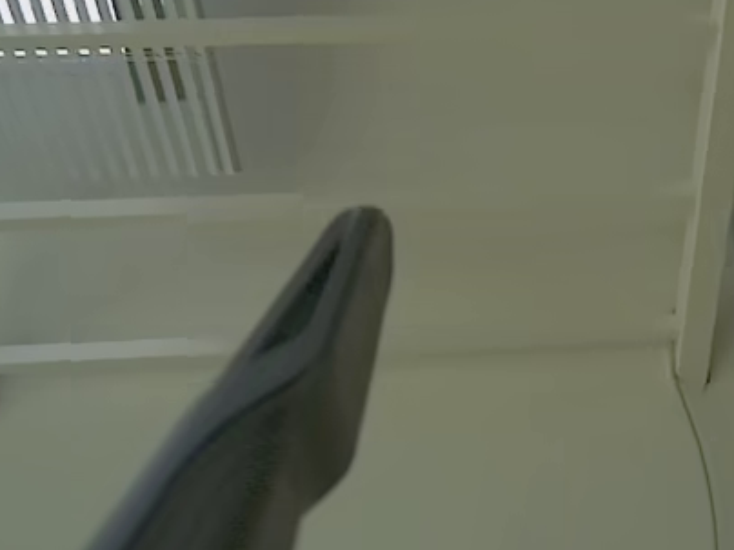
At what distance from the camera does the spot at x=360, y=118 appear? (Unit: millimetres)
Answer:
1062 millimetres
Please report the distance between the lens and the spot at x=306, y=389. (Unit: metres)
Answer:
0.086 metres
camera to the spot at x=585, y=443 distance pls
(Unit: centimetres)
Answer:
103.0 centimetres
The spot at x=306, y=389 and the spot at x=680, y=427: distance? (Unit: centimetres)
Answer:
101.7 centimetres
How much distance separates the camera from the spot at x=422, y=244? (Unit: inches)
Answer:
41.9 inches
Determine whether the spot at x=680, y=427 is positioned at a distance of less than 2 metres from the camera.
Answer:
yes
